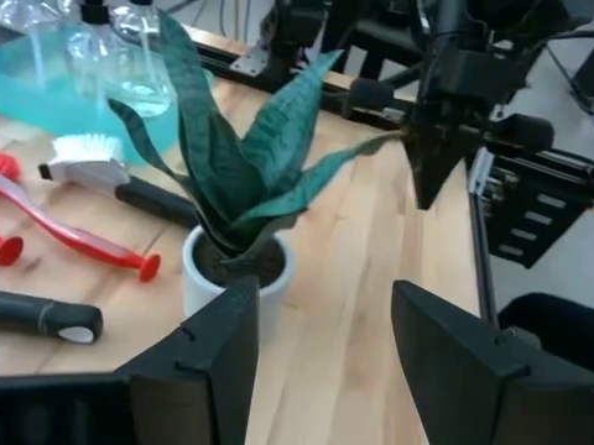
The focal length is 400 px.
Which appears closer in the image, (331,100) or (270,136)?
(270,136)

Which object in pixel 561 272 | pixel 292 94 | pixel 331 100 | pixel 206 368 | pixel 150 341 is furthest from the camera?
pixel 561 272

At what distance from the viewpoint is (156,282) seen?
0.413 m

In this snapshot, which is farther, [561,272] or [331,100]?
[561,272]

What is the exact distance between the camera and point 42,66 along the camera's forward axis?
47.9 cm

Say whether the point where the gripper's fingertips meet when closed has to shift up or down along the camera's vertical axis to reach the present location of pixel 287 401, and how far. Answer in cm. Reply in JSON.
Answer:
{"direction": "down", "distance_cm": 14.4}

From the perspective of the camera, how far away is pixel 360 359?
16.63 inches

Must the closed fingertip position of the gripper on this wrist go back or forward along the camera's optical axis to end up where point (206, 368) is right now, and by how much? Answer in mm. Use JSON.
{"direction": "back", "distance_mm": 49}

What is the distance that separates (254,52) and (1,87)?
0.383 metres

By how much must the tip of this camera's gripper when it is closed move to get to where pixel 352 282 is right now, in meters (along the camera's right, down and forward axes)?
(0.057, 0.052, 0.374)

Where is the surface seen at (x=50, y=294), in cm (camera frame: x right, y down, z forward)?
(-23.1, 6.8, 37.0)

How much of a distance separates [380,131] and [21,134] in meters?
0.537

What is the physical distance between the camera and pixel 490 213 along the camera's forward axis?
2.335 feet

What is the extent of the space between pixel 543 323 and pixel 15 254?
2.876 ft

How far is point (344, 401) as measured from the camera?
382 millimetres

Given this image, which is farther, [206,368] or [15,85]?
[15,85]

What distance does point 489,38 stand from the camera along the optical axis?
1.154 ft

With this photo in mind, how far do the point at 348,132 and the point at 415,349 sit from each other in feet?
1.991

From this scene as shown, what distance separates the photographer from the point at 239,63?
691 mm

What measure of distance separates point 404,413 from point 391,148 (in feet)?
1.318

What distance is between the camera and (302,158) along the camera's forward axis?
0.279m

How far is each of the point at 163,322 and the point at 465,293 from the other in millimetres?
331

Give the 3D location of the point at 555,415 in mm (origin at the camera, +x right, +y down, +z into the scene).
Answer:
(32, 24, 50)

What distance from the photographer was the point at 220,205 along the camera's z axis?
11.20 inches

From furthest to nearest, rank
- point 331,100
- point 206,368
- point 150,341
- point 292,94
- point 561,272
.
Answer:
point 561,272 > point 331,100 > point 150,341 > point 292,94 > point 206,368

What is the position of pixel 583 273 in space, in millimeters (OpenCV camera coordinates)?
(1219, 219, 1697)

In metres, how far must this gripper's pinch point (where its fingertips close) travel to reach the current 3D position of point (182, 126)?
0.197
